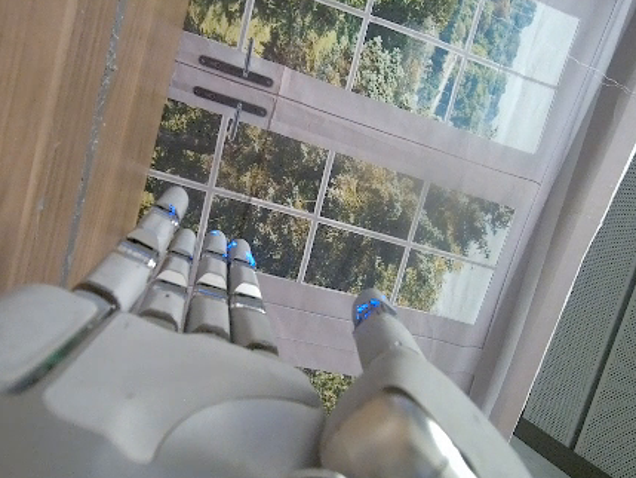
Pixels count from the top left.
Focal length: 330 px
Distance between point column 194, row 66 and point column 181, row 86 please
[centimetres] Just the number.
3.8
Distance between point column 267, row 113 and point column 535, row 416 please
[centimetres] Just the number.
149.5
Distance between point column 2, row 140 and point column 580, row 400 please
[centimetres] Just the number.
167.7
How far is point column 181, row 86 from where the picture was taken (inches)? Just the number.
20.7
